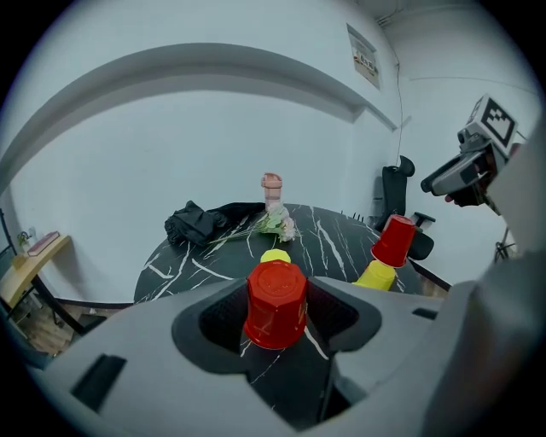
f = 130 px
<question>For the spot at pixel x=297, y=116 and the spot at pixel x=272, y=314, which is farther from the camera? Tell me briefly.</question>
<answer>It's the spot at pixel x=297, y=116.</answer>
<question>Estimate the distance from the camera to the spot at pixel x=258, y=119. Tell me briefly.</question>
<answer>Close to 57.2 centimetres.</answer>
<question>Find which of the spot at pixel x=283, y=284 and the spot at pixel x=284, y=226 lies farther from the camera. Tell me briefly.</question>
<answer>The spot at pixel x=284, y=226 is farther.</answer>
<question>does the spot at pixel x=293, y=229 sit further than 90 centimetres away from the lens</question>
<answer>No</answer>
<question>Quick one: depth of the spot at pixel x=191, y=166? Tell me briefly.</question>
<answer>I'd say 52.7 centimetres.</answer>
